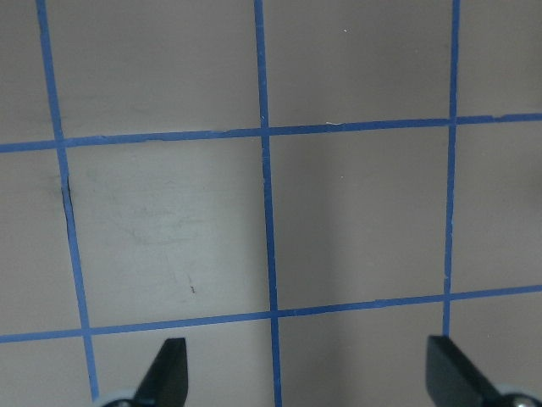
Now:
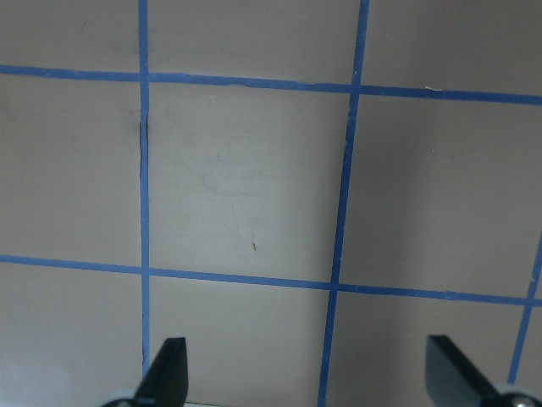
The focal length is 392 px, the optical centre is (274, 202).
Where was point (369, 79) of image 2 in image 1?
[276, 121]
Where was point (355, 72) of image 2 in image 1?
[262, 117]
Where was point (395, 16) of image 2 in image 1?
[290, 64]
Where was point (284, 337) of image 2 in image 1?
[235, 371]
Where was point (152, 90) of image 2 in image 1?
[70, 154]
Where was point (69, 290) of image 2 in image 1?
[7, 365]
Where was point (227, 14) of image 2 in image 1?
[135, 77]
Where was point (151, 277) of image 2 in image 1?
[93, 337]
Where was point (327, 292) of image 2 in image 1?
[268, 320]
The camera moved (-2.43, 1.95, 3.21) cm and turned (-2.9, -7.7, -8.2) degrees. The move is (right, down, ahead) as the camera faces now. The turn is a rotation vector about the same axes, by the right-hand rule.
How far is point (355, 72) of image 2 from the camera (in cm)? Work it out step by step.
Same point in image 1: (262, 117)
Lens distortion: small
With the camera's turn undone = (262, 117) rotated by (2.9, 7.7, 8.2) degrees = (329, 98)
Parallax in x = 329 − 355 = -26 px
Pixels from centre = 329 − 274 = 55 px
Depth = (focal length × move right − pixels from centre × move ahead) / parallax = (392 × (-2.43) − 55 × 3.21) / (-26) = (-952.56 − 176.55) / (-26) = -1129.11 / (-26) = 43.4 cm
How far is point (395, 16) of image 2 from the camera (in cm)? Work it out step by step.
Same point in image 1: (290, 64)
Lens distortion: small
With the camera's turn undone = (290, 64) rotated by (2.9, 7.7, 8.2) degrees = (366, 46)
Parallax in y = 46 − 16 = 30 px
Pixels from centre = 46 − 202 = -156 px
Depth = (focal length × move down − pixels from centre × move ahead) / parallax = (392 × 1.95 − (-156) × 3.21) / 30 = (764.4 − (-500.76)) / 30 = 1265.16 / 30 = 42.2 cm
